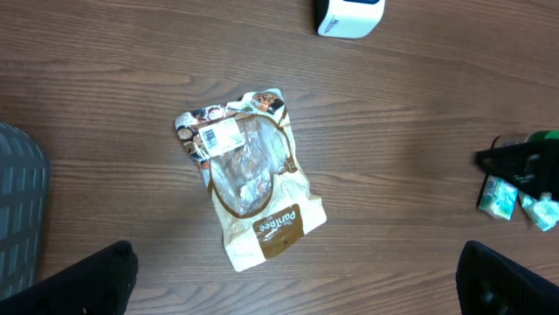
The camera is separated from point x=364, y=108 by 46.4 cm.
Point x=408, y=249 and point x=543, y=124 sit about 41.3 cm from each other.
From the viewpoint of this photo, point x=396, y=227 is 47.4 cm away.
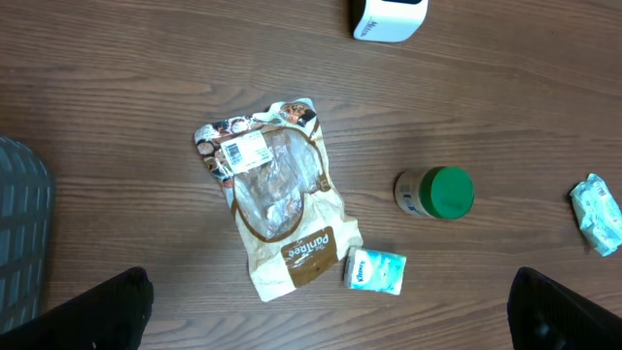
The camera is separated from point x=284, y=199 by 38.3 cm.
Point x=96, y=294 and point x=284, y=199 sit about 30.8 cm from each other.
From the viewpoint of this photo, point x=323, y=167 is 40.4 cm away.
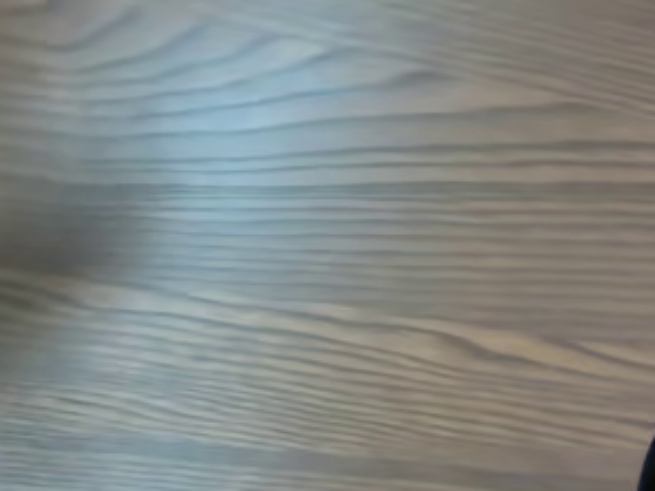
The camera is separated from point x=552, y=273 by 39.1 cm.
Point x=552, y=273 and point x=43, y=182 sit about 25.5 cm from each other.
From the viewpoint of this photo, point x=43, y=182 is 29.2 cm away.
